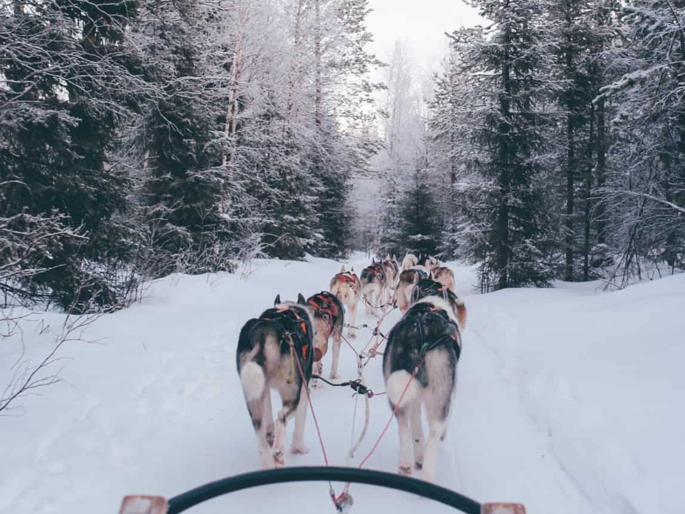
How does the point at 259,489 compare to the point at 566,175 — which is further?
the point at 566,175

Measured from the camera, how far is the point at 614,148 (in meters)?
16.5

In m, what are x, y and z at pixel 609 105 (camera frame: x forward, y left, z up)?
(16.79, -9.75, 5.52)

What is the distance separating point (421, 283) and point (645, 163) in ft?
35.3

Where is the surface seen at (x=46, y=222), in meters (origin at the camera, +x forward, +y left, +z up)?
(6.27, 3.29, 0.39)

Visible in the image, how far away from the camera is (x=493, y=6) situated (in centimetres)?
1614

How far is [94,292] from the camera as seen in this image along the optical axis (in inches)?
373

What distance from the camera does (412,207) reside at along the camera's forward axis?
29.3m

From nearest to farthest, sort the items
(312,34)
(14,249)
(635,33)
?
(14,249) → (635,33) → (312,34)

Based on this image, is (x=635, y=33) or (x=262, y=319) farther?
(x=635, y=33)

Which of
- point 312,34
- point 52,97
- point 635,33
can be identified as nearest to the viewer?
point 52,97

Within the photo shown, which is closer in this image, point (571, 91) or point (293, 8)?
point (571, 91)

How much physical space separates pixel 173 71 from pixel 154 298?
5958 millimetres

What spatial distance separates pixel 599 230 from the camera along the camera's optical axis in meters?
19.7

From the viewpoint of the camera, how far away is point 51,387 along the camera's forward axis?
217 inches

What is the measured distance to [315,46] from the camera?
24412 millimetres

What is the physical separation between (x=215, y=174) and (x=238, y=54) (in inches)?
191

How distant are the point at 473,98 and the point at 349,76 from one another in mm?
13997

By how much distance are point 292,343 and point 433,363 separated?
1.15m

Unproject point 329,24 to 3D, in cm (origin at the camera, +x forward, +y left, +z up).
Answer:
(2435, 43, 1120)

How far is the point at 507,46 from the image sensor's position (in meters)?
15.6

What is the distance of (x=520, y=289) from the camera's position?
15052 millimetres

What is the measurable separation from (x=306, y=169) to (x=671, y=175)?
645 inches
